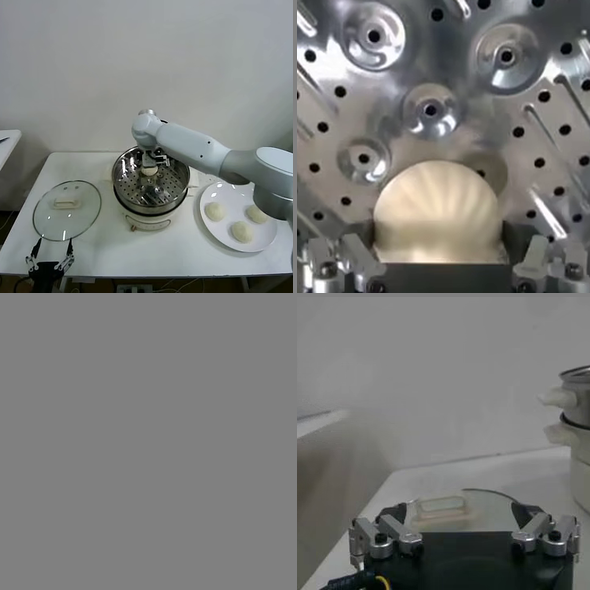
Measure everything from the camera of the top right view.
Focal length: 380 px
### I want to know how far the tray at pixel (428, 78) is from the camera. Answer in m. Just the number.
0.208

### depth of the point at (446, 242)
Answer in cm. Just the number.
22.9

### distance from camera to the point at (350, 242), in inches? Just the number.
6.7

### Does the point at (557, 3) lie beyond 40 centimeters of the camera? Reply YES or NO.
NO

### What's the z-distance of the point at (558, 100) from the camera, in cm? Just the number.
21.4

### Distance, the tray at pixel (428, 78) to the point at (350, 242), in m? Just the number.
0.096

